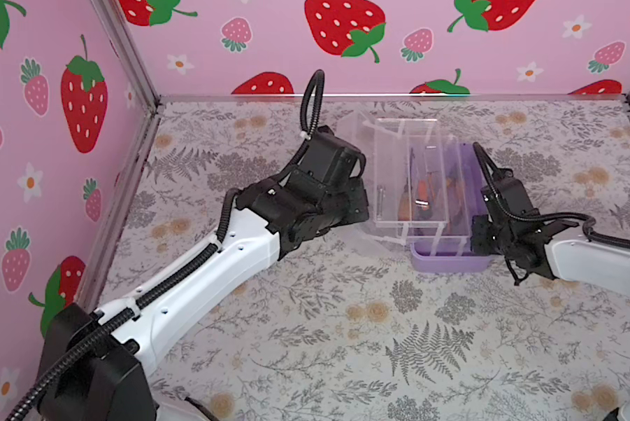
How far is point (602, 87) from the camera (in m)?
1.27
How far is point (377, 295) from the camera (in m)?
0.93
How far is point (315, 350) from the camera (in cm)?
86.7
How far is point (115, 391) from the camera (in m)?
0.40
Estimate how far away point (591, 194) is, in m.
1.07
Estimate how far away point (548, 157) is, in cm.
112.8
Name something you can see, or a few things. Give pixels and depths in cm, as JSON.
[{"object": "purple plastic tool box", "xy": [444, 171], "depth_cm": 91.2}, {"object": "large orange handled screwdriver", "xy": [424, 210], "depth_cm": 91.2}]
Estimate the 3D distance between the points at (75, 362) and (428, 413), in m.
0.58
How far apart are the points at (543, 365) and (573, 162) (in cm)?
45.9
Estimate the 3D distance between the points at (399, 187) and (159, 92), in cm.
67.2
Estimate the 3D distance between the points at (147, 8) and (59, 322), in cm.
81.3
